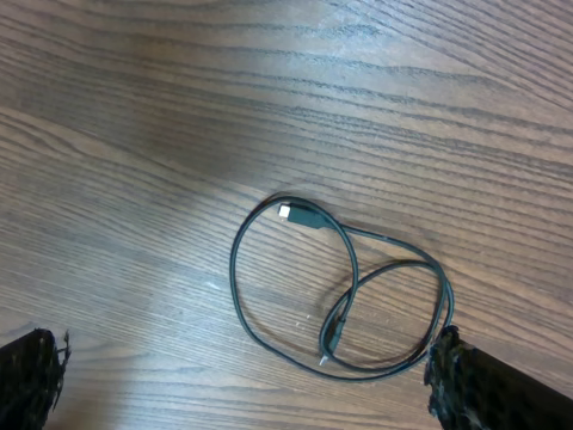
[request] Which of the spot at pixel x=246, y=234 and the spot at pixel x=373, y=60 is at the front, depth-wise?
[reply] spot at pixel x=373, y=60
[request] Which of the spot at pixel x=533, y=191 and the spot at pixel x=266, y=50 is at the front, depth-wise?
[reply] spot at pixel x=266, y=50
[request] Please report the distance between the lens and the spot at pixel x=288, y=190. Report lengths in m. Just the number.
[reply] 0.267
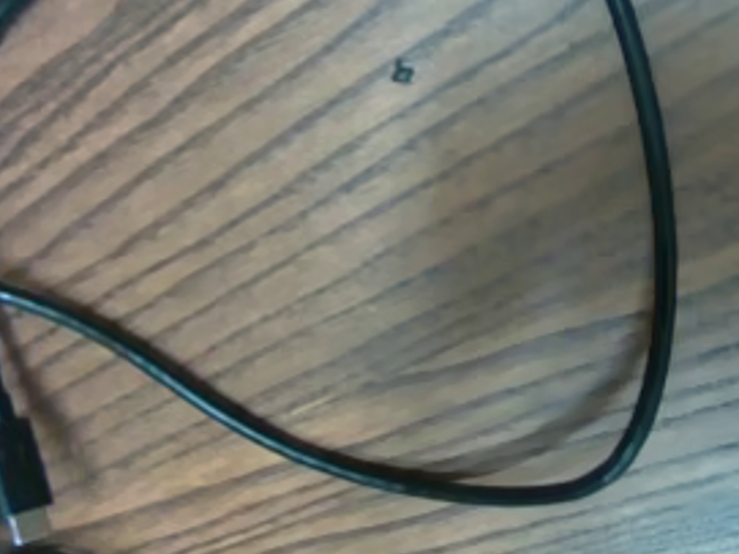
[request] Which of the spot at pixel x=672, y=484 and the spot at pixel x=227, y=438 is at the front, depth-wise?
[reply] spot at pixel x=672, y=484
[request] Which of the spot at pixel x=31, y=148 and the spot at pixel x=445, y=61 is at the front, depth-wise?
[reply] spot at pixel x=445, y=61
[request] Please report the distance between the lens and the spot at pixel x=137, y=53. Report lengths in m. Just the number.
[reply] 0.210
